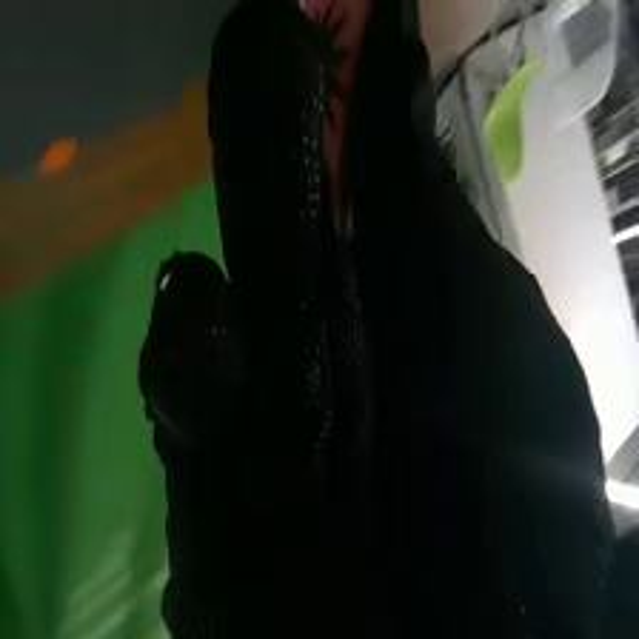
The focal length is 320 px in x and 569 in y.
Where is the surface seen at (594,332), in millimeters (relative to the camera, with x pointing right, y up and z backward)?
(2159, -66, -2536)

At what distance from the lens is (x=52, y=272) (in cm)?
32.9

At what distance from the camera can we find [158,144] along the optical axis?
27.9 cm

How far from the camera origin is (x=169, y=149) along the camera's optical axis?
0.959 feet

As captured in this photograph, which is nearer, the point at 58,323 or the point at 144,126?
the point at 144,126

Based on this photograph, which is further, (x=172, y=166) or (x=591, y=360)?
(x=591, y=360)

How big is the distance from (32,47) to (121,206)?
0.143 meters

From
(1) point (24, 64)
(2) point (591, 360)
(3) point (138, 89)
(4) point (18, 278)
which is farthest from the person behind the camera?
(2) point (591, 360)

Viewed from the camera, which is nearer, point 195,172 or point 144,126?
point 144,126

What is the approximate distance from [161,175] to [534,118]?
2882 mm

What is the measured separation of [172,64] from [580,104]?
2.547m

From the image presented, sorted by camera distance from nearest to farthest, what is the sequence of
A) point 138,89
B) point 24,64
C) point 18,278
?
point 24,64 → point 138,89 → point 18,278

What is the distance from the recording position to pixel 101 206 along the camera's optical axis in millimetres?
298

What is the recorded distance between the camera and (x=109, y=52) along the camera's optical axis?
7.91 inches

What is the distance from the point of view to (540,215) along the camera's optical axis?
2554 millimetres

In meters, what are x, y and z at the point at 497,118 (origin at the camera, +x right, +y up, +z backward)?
(1.301, 0.833, -2.380)

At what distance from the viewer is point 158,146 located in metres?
0.283

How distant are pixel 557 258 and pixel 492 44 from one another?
1106 mm

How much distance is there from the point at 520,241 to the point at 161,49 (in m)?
2.930

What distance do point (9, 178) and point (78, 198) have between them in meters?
0.050

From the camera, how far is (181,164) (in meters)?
0.315

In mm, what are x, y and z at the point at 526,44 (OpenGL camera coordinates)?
(1387, 1048, -2177)

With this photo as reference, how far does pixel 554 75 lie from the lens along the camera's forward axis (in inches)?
84.76
